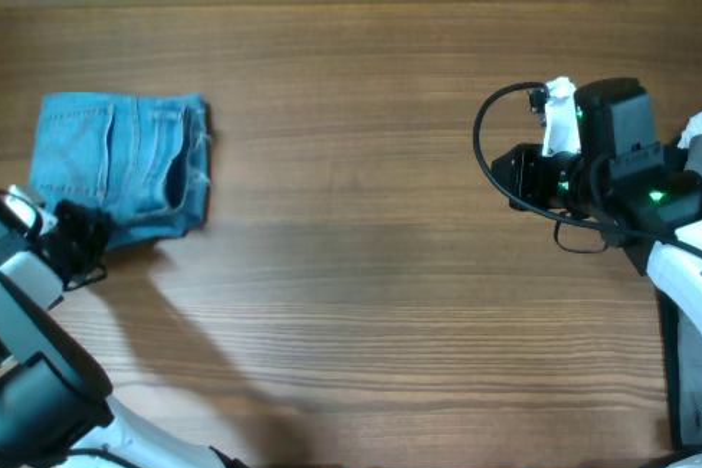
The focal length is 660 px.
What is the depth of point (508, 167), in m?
0.76
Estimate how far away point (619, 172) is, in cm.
56.8
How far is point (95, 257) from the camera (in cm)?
85.3
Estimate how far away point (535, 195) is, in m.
0.68
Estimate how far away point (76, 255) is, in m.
0.81
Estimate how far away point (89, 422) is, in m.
0.51
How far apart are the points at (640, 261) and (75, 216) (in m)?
0.69
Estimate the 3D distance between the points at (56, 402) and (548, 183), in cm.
46.8
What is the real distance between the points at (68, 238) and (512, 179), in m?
0.55
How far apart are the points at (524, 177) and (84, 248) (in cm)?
55.6
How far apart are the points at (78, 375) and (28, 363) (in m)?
0.04
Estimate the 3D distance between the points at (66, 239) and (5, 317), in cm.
34.9
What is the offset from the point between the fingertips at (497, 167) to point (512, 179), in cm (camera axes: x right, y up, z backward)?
1.7, -1.5, 1.0
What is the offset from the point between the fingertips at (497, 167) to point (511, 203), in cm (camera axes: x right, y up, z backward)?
0.6, -5.0, 9.0
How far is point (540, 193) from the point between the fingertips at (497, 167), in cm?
10.4
